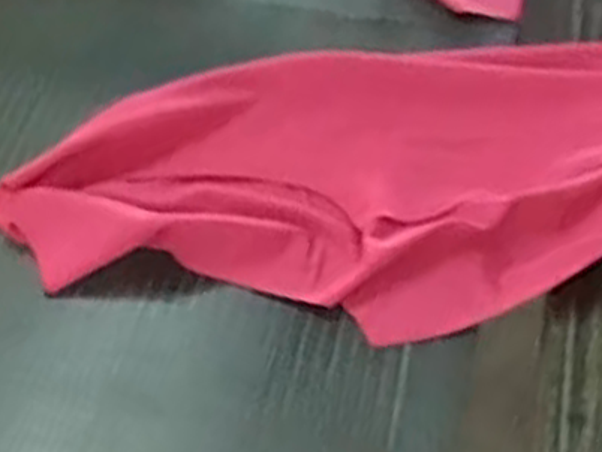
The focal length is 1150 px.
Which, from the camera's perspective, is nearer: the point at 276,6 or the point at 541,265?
the point at 541,265

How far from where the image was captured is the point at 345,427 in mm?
638

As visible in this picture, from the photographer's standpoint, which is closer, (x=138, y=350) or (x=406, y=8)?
(x=138, y=350)

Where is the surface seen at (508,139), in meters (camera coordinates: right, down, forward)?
(0.137, -0.057, 0.765)

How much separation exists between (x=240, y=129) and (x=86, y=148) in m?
0.099

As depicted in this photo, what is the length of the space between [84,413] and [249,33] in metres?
0.327

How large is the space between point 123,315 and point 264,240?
9.8cm

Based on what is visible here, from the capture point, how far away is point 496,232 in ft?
2.278

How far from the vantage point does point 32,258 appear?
69.9 cm

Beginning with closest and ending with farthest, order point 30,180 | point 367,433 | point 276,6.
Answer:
point 367,433 < point 30,180 < point 276,6

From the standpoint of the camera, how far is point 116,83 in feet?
2.816

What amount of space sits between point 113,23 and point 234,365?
0.303m

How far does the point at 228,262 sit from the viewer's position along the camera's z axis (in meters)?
0.697

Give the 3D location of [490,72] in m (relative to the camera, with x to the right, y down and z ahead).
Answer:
(0.127, -0.103, 0.778)

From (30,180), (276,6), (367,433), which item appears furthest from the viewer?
(276,6)

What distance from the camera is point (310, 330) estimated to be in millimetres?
668

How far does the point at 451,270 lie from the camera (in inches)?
27.25

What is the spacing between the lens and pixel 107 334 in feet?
2.190

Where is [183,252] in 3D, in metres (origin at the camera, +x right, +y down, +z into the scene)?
(-0.071, 0.016, 0.695)

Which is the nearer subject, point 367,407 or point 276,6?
point 367,407

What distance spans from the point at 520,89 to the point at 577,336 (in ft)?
0.644

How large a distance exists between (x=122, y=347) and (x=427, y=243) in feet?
0.627

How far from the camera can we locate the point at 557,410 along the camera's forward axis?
63.3 centimetres
